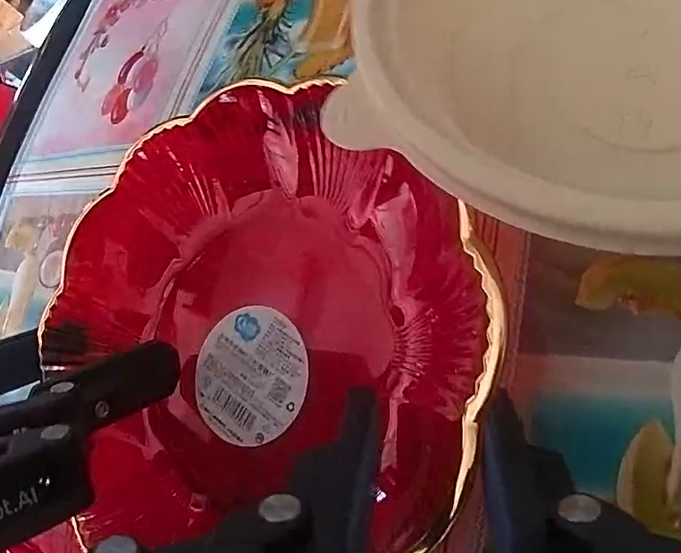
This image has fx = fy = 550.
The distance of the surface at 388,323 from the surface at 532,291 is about 42 millimetres.
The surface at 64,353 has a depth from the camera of 170 millimetres.
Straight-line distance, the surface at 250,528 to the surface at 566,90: 144 millimetres.
